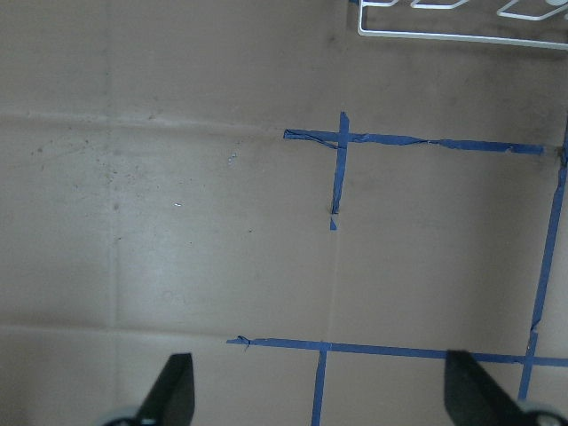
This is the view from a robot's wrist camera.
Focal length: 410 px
Query: Camera-to-point at (138, 256) range? [metres]
Result: about 0.469 metres
Query: Find the real distance, not the image one, between the point at (138, 256) and the point at (230, 333). [metres]
Result: about 0.138 metres
Query: Kindly provide the distance between the point at (202, 192) and the point at (372, 304). [metres]
Result: about 0.230 metres
Query: What's the straight distance from the point at (314, 37) over to the point at (169, 310)? [metres]
Result: about 0.342 metres
Query: Less than 1 metre between the lens and the point at (230, 333)? Return a boolean.
Result: true
